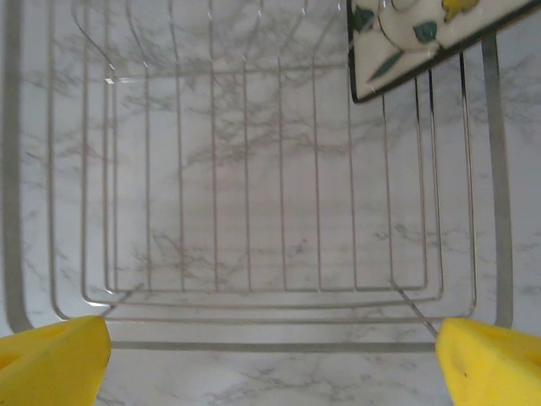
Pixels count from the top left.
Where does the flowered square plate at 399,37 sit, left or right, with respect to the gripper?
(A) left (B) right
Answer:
B
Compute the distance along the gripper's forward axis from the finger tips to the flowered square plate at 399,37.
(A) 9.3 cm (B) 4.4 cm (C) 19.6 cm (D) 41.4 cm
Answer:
C
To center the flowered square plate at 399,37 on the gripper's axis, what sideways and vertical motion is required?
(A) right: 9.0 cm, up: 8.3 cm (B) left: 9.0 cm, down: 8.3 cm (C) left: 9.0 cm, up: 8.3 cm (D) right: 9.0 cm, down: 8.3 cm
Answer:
A
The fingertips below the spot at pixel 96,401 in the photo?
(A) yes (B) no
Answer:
B
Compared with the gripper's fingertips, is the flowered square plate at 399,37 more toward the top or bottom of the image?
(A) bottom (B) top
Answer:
B
